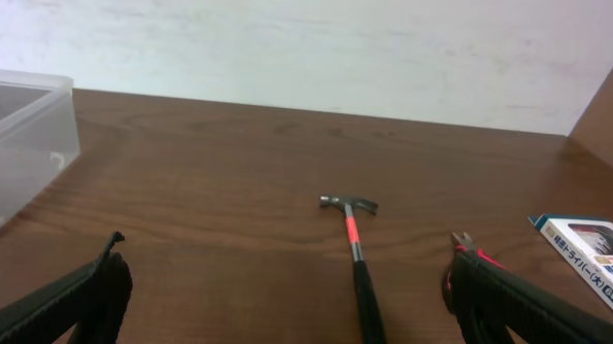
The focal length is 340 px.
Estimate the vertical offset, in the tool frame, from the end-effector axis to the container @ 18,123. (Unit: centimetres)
2.5 cm down
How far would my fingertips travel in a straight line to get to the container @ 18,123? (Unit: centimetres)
roughly 32.3 cm
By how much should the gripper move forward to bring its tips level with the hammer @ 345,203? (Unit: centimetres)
roughly 25.4 cm
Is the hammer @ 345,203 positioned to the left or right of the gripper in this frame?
right
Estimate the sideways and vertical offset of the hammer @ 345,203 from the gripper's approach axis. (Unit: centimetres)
6.6 cm right and 13.5 cm down
